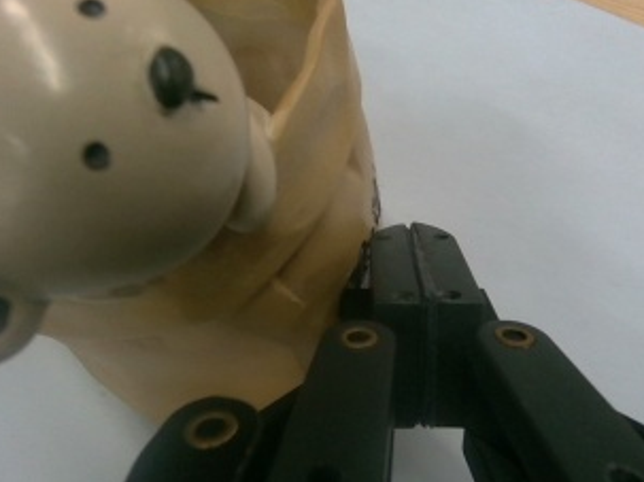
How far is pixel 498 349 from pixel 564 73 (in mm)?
130

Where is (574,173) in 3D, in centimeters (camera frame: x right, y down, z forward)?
(7.7, -2.1, 13.3)

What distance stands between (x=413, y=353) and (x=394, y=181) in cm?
7.6

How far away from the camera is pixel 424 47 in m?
0.17

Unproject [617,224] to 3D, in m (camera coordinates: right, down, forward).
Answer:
(0.083, -0.005, 0.122)

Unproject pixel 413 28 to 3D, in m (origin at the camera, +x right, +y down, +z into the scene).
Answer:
(0.036, -0.083, 0.176)

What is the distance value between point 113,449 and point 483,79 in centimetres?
15.7

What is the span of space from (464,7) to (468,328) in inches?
6.00

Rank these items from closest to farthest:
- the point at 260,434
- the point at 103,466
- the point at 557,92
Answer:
1. the point at 260,434
2. the point at 103,466
3. the point at 557,92

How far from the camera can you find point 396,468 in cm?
10.3

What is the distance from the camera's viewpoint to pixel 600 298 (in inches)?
4.46

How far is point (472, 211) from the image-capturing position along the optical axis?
0.434 ft

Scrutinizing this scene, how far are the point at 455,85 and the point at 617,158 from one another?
0.190 ft

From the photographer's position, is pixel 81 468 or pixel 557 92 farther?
pixel 557 92

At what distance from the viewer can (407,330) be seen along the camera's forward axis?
0.08m

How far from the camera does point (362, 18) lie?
0.602 feet

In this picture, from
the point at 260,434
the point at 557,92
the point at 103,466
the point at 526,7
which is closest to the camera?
the point at 260,434

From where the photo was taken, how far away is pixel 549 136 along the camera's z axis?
0.14m

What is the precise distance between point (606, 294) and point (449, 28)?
0.12 metres

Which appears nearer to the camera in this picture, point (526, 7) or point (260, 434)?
point (260, 434)

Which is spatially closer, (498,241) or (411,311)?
(411,311)

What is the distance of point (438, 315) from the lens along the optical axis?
75 millimetres

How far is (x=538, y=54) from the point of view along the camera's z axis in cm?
15.9
